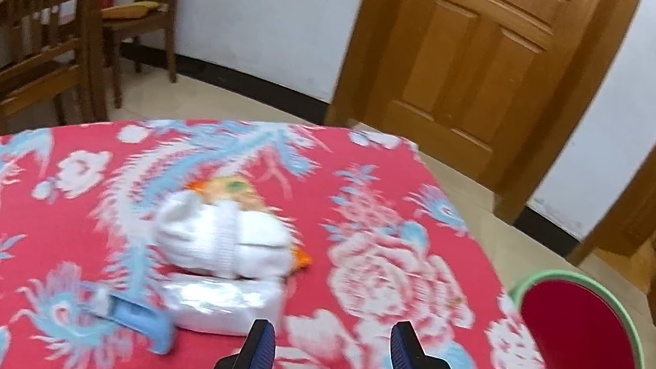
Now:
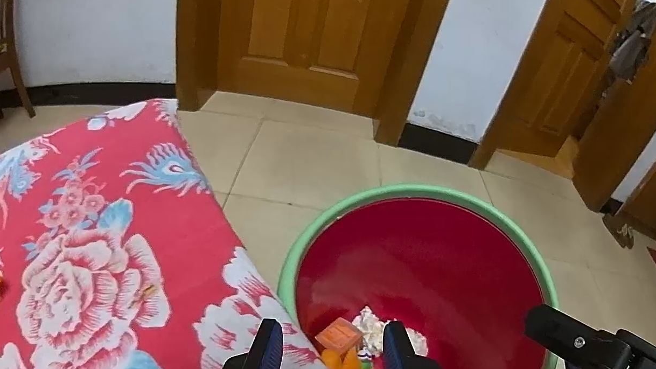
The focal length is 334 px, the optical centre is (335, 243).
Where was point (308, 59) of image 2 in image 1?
[453, 121]
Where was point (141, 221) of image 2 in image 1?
[436, 246]
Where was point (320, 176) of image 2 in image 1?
hidden
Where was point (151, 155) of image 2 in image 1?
[423, 191]
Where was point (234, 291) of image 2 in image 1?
[505, 316]
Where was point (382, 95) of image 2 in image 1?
[509, 173]
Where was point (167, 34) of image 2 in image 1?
[334, 55]
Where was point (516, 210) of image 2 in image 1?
hidden
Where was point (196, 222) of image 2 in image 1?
[474, 261]
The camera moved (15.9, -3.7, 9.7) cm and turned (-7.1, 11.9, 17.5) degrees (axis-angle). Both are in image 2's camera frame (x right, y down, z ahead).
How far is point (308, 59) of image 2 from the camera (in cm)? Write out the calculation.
Match in image 1: (453, 121)
Lens distortion: too large to triangulate
Estimated depth: about 130.2 cm
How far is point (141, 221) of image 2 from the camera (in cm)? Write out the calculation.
Match in image 1: (436, 246)
Lens distortion: too large to triangulate
Estimated depth: about 20.7 cm
